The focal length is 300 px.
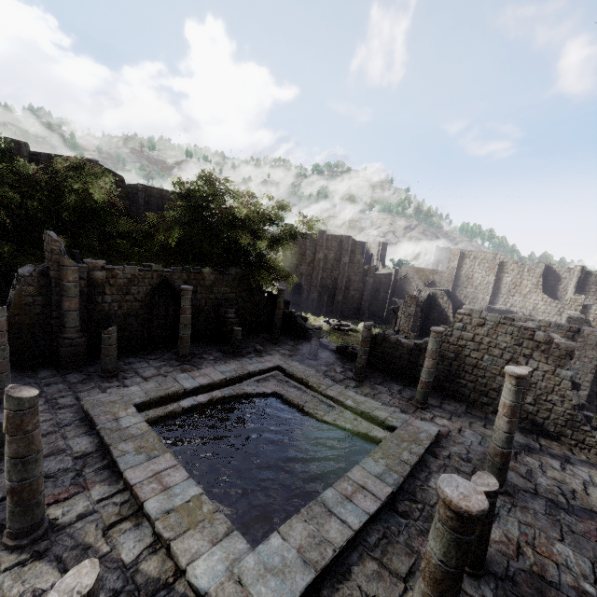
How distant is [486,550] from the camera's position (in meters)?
6.83

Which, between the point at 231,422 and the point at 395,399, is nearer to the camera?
the point at 231,422

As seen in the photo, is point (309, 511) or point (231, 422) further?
point (231, 422)

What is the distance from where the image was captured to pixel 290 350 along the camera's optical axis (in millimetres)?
20203

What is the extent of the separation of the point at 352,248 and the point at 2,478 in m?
43.0

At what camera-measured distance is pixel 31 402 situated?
5.73 metres

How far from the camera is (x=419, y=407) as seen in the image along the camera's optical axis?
14.3 m

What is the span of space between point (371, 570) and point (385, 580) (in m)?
0.32

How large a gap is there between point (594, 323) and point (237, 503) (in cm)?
4560

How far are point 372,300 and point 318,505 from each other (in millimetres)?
43068

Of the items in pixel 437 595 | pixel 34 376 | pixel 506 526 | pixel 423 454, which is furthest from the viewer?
pixel 34 376

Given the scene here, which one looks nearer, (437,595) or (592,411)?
(437,595)

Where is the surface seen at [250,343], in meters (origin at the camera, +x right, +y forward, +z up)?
(-3.29, 20.45, -3.10)

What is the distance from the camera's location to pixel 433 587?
4.04m

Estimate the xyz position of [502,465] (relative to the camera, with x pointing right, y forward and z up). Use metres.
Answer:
(6.37, 9.34, -5.24)

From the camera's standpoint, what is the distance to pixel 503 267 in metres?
40.7

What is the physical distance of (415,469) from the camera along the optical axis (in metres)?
10.0

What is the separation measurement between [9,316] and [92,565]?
12.8 m

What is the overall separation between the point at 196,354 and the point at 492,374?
51.0 feet

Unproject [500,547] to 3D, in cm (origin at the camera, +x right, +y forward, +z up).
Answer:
(516, 763, -636)

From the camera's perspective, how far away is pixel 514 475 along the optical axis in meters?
10.5

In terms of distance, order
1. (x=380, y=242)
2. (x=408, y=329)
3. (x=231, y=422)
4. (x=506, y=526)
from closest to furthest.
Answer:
(x=506, y=526) → (x=231, y=422) → (x=408, y=329) → (x=380, y=242)

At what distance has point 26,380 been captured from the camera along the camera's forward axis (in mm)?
12156
